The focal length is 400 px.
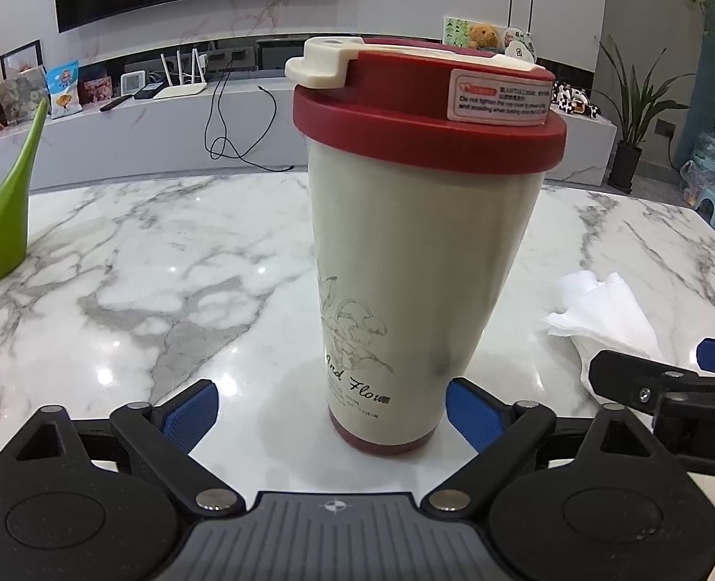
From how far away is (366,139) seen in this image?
0.086m

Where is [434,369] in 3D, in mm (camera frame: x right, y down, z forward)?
(29, 30, 145)

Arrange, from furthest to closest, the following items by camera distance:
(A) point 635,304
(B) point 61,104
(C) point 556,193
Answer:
(B) point 61,104 → (C) point 556,193 → (A) point 635,304

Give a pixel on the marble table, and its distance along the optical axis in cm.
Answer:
(173,280), 29.6 cm

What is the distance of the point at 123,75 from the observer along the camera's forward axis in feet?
4.095

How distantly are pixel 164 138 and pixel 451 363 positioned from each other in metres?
1.444

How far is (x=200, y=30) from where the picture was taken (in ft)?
3.969

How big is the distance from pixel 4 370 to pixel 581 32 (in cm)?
199.7

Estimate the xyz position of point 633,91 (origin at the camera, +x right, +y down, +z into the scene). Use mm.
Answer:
(1219, -857, 1259)

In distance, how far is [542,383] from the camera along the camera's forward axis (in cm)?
23.7

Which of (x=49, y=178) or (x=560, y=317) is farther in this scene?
(x=49, y=178)

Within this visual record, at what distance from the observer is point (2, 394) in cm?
19.2

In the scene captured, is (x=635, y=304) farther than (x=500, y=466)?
Yes

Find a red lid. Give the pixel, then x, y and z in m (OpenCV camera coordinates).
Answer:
(428, 115), at (0.016, -0.039, 0.083)

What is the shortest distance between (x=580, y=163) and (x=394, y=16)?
943 mm

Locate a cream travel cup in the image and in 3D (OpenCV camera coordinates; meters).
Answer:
(418, 253), at (0.017, -0.010, 0.108)

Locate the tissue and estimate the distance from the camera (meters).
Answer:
(604, 317), 0.237 meters

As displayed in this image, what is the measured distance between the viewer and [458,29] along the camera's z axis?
1.258 meters

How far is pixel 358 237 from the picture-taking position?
110 mm

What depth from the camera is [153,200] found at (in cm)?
39.8

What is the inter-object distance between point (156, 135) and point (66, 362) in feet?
4.256
